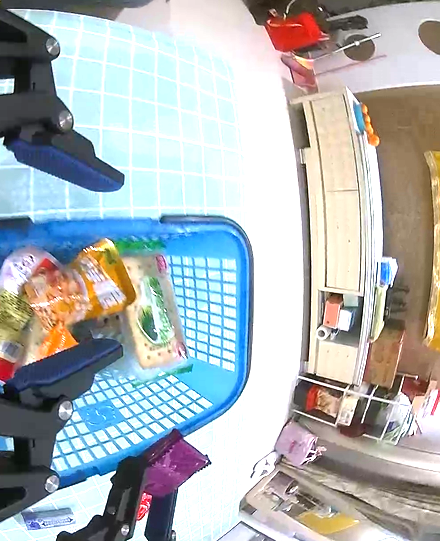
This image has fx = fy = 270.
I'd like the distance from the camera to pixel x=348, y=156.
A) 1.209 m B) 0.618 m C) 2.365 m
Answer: A
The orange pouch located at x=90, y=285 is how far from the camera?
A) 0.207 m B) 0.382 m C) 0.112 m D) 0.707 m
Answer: A
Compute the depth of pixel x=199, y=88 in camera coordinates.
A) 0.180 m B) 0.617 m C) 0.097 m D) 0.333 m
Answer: D
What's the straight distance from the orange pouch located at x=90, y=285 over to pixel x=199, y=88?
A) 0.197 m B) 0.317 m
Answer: B
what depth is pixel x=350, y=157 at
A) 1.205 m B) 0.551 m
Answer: A
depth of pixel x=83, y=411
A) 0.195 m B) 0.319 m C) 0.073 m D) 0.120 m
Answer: A
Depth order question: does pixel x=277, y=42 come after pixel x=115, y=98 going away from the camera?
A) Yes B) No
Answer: A
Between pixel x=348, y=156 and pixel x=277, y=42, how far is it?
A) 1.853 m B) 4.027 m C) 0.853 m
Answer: C
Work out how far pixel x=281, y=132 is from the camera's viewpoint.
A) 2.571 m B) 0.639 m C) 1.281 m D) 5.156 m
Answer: C
